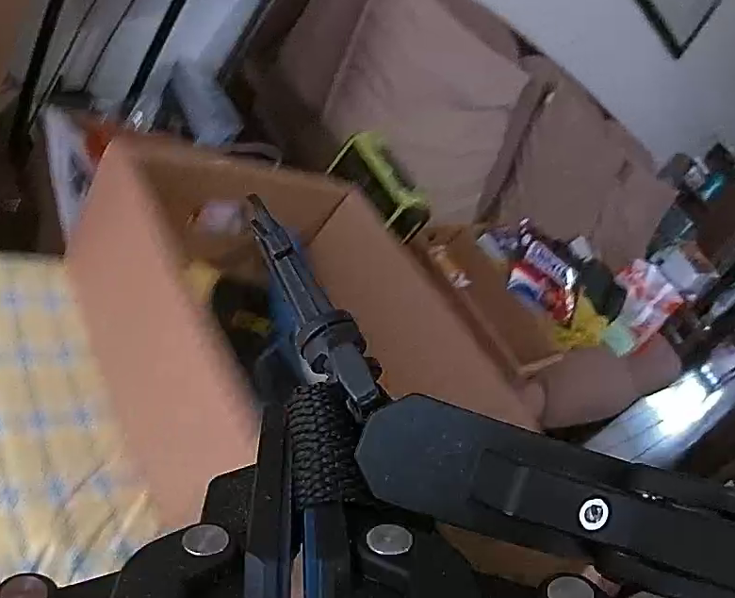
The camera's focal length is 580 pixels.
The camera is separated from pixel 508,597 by 0.07 metres.
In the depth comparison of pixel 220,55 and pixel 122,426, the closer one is pixel 122,426.
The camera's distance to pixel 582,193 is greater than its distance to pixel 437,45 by 0.63 metres.
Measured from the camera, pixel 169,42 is 1.07 metres away.
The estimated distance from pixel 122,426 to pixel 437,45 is 0.98 metres.
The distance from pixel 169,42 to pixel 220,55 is 0.12 metres.
